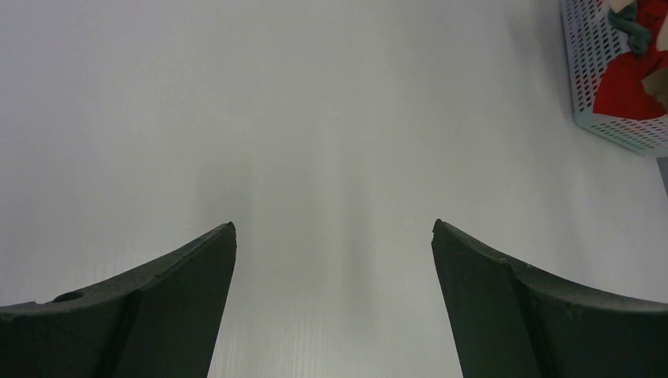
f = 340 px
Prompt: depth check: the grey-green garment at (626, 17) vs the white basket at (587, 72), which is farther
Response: The white basket.

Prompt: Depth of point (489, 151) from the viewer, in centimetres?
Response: Roughly 44.4 centimetres.

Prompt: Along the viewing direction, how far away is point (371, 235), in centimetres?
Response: Roughly 34.2 centimetres.

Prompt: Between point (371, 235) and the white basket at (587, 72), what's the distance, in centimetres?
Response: Roughly 45.2 centimetres.

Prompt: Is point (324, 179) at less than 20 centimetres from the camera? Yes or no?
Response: No.

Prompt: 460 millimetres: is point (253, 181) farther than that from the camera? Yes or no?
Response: No.

